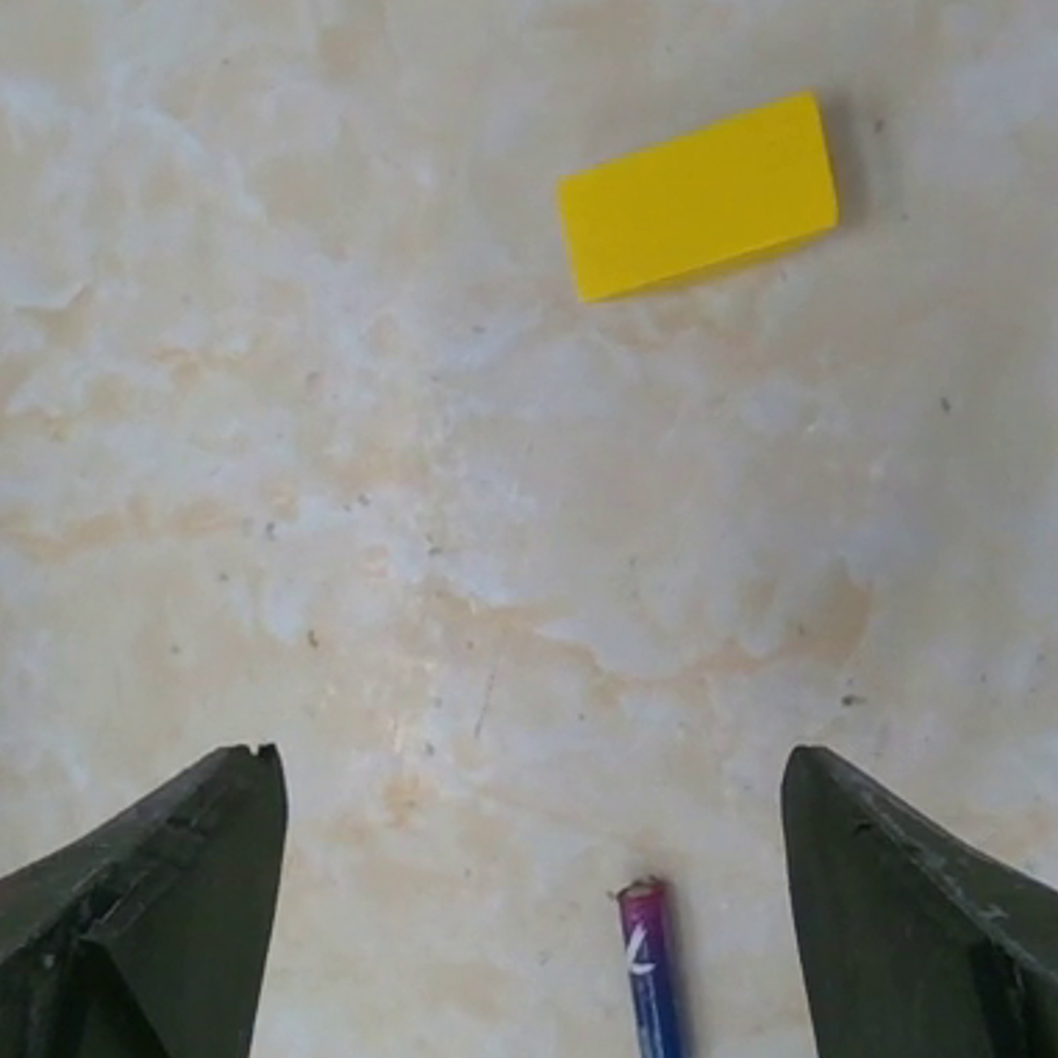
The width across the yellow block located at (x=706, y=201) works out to 1.0 inches.
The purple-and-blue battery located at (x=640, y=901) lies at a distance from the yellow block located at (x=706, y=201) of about 5.7 inches.
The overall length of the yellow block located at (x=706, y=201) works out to 2.1 inches.
